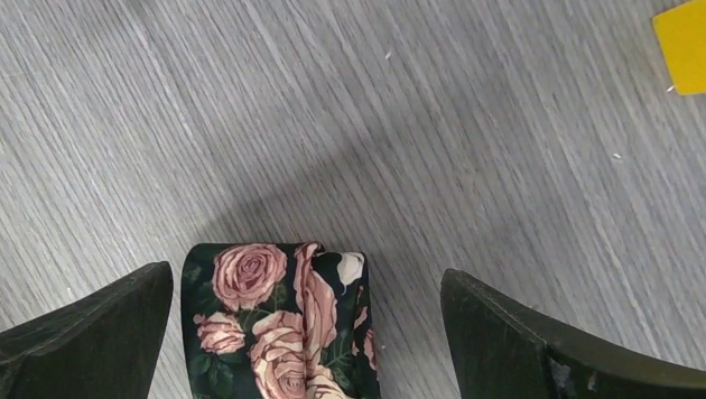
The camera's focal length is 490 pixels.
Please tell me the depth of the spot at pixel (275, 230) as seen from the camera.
163 mm.
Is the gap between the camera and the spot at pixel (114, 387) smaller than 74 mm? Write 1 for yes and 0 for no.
0
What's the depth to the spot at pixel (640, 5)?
153 mm.
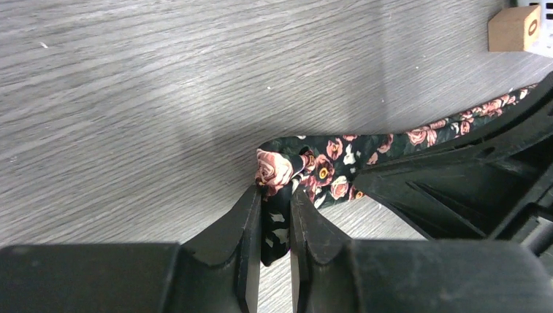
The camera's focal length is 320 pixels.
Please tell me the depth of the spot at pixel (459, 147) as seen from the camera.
178 mm.
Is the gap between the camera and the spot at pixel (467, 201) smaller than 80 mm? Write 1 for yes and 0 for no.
0
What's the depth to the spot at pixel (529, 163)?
144 mm.
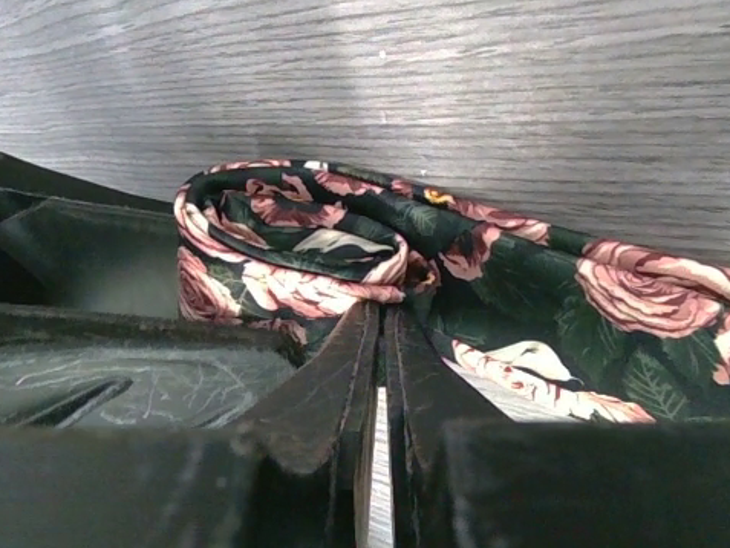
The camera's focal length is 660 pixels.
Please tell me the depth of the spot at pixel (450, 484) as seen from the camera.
38 mm.
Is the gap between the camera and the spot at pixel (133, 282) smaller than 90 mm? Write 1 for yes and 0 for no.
0
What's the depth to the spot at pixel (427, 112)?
135 mm.
